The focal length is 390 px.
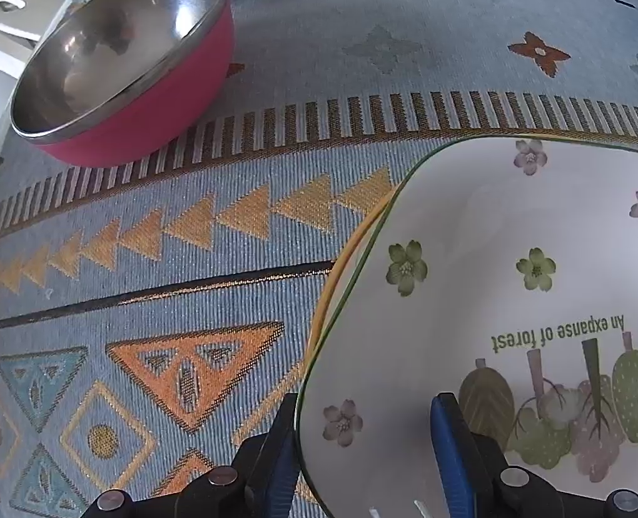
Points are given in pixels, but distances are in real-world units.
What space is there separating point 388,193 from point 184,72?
0.102 meters

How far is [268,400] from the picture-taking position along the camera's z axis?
0.143m

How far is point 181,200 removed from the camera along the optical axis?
177mm

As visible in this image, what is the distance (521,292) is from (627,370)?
0.217 ft

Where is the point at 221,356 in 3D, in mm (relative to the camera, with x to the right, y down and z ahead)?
(-40, 39, 151)

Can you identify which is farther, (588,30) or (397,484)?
(588,30)

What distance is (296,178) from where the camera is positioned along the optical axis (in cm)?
17.5

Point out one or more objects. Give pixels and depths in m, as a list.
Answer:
- white plate [559,237]: 0.133 m
- patterned blue tablecloth [183,262]: 0.166 m
- red steel bowl [121,70]: 0.175 m

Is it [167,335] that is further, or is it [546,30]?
[546,30]

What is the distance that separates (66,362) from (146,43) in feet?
0.563

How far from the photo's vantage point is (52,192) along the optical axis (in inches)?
7.52

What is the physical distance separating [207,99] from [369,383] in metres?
0.143

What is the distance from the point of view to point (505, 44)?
0.200 meters

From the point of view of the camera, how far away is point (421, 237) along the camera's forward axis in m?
0.123

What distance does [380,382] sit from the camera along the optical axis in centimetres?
11.4

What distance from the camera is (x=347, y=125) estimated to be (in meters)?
0.183

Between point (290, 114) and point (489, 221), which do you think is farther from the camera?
point (290, 114)

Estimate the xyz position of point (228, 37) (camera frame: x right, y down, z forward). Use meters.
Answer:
(-0.044, -0.102, 0.153)
